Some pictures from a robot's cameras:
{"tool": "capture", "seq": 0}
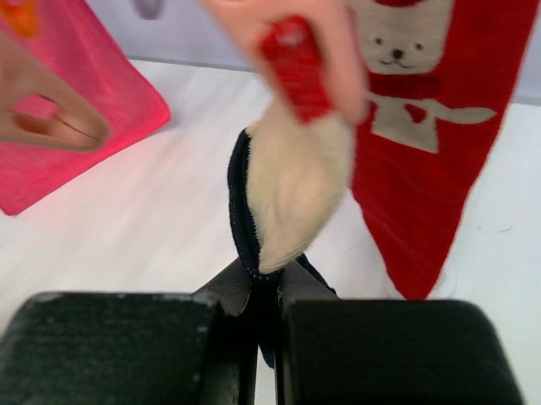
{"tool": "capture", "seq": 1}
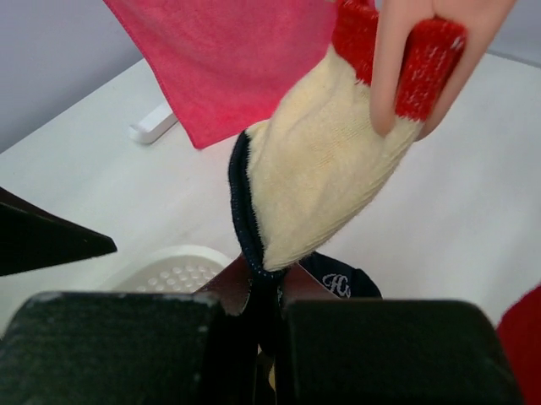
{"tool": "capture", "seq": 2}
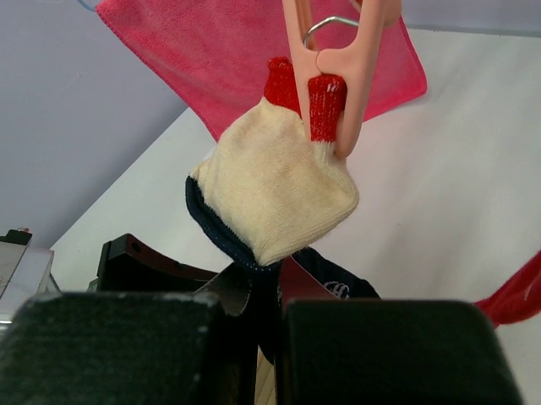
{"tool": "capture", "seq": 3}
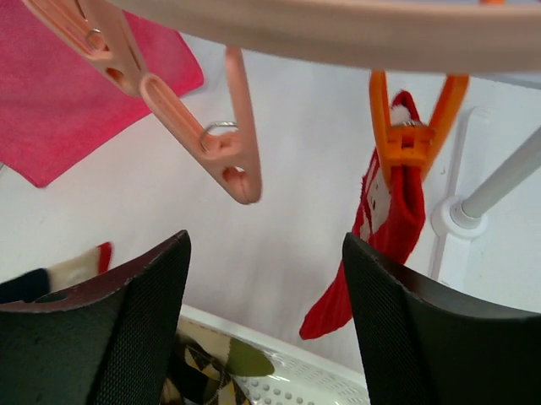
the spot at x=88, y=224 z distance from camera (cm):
41.8
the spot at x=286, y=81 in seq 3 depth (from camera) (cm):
52.8
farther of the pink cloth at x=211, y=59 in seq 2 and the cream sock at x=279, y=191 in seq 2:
pink cloth
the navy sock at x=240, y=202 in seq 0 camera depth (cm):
10.1
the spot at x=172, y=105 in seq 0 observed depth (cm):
56.3
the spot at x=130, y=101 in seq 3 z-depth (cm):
47.3
